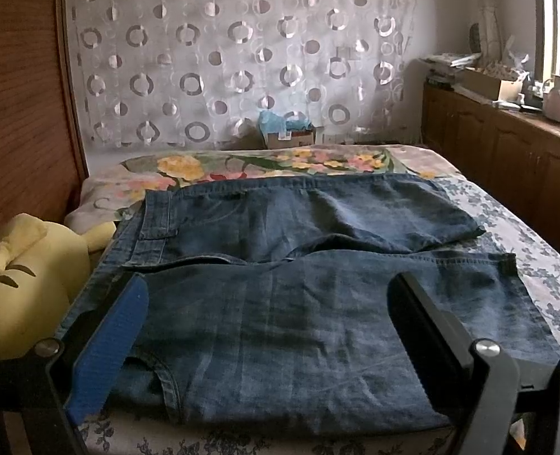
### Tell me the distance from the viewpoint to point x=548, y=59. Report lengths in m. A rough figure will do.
1.41 metres

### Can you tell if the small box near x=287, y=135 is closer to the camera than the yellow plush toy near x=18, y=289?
Nope

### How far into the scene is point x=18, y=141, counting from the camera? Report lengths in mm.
774 millimetres

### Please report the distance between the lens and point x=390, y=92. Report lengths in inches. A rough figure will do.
85 inches

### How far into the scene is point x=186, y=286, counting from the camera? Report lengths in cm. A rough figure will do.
36 centimetres

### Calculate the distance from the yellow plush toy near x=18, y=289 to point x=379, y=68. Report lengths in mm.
2297 millimetres

